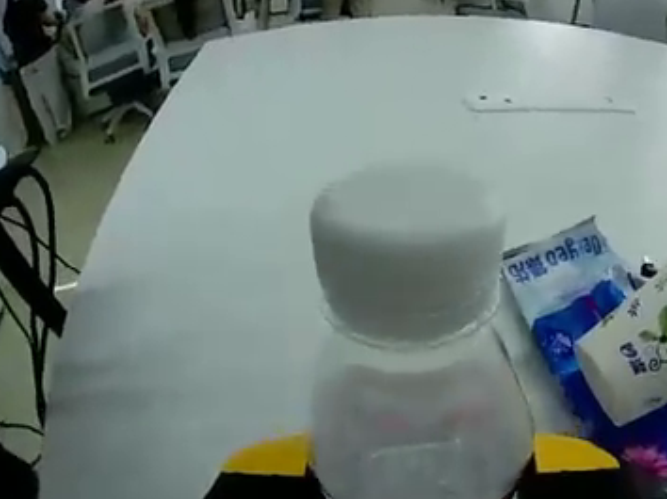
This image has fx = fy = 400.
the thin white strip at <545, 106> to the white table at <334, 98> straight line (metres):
0.288
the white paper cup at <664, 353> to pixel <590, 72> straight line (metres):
0.676
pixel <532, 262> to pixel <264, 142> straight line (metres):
0.317
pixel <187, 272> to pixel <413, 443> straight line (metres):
0.277
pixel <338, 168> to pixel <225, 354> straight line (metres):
0.213
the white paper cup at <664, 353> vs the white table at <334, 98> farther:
white table
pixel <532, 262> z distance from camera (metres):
0.247
